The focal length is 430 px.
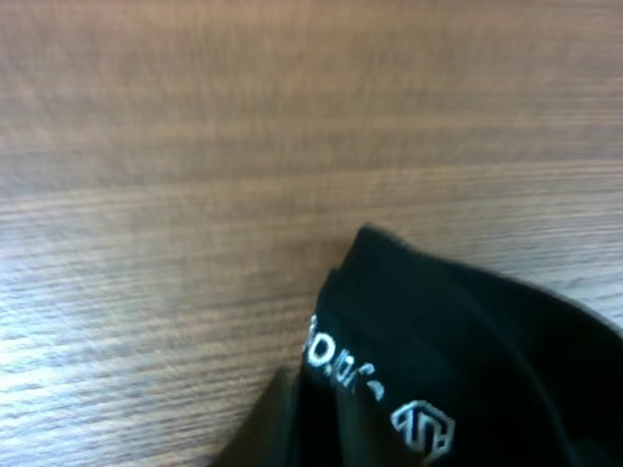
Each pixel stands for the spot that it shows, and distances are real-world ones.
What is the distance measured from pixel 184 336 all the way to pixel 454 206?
3.58 inches

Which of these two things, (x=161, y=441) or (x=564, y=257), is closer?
(x=161, y=441)

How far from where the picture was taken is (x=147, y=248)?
0.121 metres

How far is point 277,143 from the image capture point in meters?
0.134

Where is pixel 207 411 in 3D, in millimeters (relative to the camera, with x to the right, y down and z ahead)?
(-27, 47, 113)

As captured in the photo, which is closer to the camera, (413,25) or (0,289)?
(0,289)

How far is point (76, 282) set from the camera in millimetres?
116

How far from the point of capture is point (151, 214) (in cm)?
12.3

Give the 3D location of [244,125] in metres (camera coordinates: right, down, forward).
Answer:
(-0.021, -0.034, 0.134)

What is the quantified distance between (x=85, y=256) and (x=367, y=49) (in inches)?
4.38

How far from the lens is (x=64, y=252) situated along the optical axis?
0.118 metres

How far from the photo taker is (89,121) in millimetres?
127

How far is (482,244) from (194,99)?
102 millimetres

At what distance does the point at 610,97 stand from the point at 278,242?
13.7 cm

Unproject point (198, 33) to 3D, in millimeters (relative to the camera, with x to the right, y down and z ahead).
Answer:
(-37, -65, 139)

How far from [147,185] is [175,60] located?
0.139 feet

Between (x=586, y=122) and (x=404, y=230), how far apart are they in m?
0.084

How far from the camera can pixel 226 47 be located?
139mm

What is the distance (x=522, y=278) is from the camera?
13.4 centimetres

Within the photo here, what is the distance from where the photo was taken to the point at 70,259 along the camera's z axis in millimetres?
117

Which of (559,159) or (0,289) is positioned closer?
(0,289)
